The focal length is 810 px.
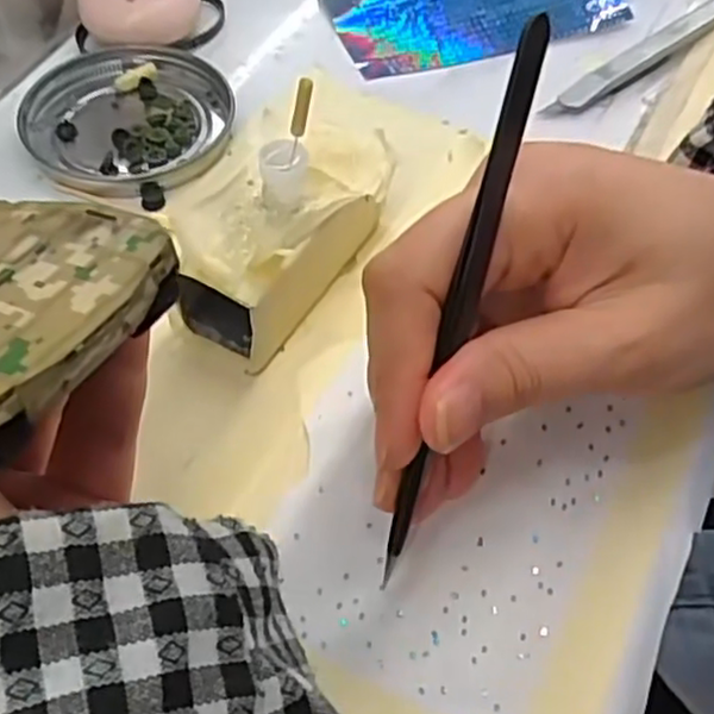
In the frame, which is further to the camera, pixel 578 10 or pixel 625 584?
pixel 578 10

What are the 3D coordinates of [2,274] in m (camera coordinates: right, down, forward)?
(-0.059, -0.014, 0.132)

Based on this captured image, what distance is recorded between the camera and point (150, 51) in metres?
0.333

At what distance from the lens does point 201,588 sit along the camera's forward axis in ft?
0.372

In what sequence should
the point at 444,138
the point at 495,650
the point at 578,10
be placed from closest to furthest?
the point at 495,650 < the point at 444,138 < the point at 578,10

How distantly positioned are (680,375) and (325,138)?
0.134 metres

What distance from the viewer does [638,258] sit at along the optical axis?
7.32 inches

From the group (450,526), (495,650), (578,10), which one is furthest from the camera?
(578,10)

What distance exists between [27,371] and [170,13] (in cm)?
26.8

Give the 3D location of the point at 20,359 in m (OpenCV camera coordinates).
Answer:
(-0.049, 0.000, 0.116)

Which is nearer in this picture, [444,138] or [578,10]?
[444,138]

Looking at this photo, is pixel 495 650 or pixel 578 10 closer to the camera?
pixel 495 650

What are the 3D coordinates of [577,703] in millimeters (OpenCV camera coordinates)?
(53, 84, 193)

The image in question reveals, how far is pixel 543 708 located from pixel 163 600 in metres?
0.119

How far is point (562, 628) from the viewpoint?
0.665 feet

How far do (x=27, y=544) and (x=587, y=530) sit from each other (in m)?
0.159

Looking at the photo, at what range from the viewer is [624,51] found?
35.1cm

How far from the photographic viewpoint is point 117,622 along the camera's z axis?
10.6 centimetres

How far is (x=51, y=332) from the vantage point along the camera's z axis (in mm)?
119

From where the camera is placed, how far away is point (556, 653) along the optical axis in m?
0.198

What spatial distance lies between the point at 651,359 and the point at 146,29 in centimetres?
25.0

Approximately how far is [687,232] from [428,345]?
0.063 meters

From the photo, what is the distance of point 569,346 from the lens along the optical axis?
0.186 meters
